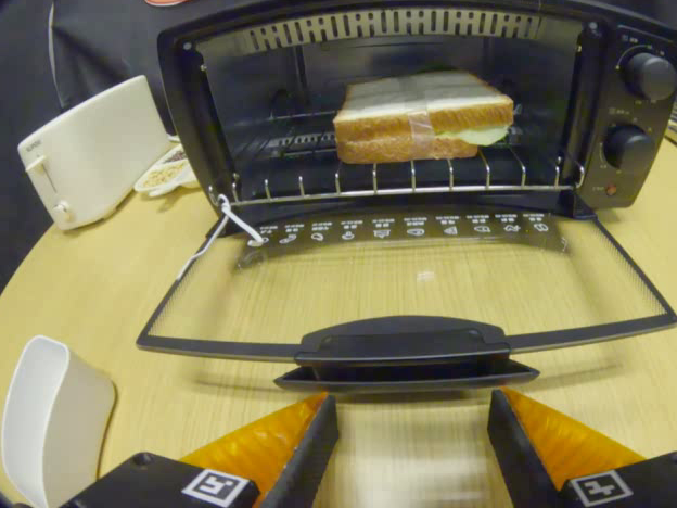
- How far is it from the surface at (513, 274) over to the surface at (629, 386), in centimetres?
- ~11.0 centimetres
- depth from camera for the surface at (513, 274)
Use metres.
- ~0.206 metres
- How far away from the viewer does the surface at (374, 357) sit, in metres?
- ~0.130 metres
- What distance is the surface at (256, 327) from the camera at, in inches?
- ~8.3 inches
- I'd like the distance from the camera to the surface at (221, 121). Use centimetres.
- ~22.3 centimetres
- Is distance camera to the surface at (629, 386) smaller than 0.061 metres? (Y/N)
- N
